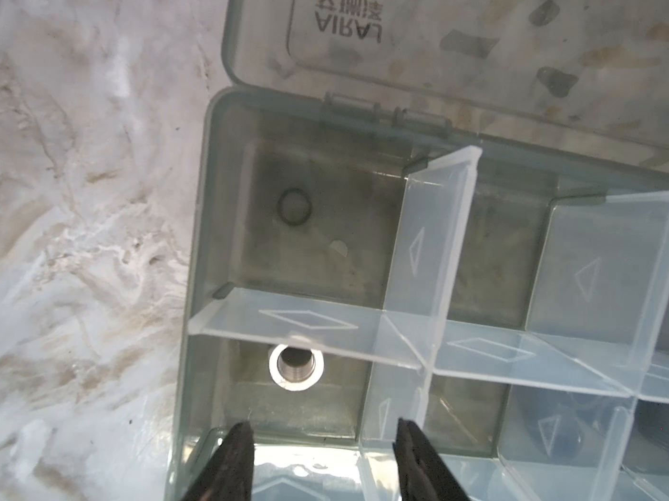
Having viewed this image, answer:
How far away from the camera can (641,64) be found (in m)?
0.16

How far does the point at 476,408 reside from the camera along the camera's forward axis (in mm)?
163

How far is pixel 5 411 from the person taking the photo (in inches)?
5.51

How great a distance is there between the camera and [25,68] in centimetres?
12.9

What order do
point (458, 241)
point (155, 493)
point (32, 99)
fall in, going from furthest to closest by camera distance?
point (155, 493) → point (32, 99) → point (458, 241)

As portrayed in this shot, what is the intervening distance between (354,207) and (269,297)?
0.175ft

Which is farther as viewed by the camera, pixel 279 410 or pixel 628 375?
pixel 279 410

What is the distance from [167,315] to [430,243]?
0.12 meters

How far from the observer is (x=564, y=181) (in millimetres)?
148

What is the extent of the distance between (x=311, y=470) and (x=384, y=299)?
0.08 metres

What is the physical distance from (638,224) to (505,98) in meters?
0.07

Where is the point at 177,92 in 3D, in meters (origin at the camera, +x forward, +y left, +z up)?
(0.136, 0.067, 0.062)

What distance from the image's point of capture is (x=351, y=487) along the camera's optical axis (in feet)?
0.42

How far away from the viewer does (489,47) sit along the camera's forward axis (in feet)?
0.48

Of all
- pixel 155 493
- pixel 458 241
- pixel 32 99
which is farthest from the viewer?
pixel 155 493

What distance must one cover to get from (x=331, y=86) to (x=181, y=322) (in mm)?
119

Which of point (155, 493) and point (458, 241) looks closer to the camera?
point (458, 241)

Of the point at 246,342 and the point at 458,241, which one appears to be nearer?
the point at 458,241

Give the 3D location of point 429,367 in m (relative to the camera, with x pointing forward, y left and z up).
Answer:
(0.095, -0.028, -0.033)

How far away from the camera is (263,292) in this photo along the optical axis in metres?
0.14

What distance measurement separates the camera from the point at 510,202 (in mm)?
155

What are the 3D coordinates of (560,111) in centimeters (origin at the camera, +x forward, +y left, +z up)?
(15.4, -10.5, 6.0)

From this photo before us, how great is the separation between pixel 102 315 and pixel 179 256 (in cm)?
4.2
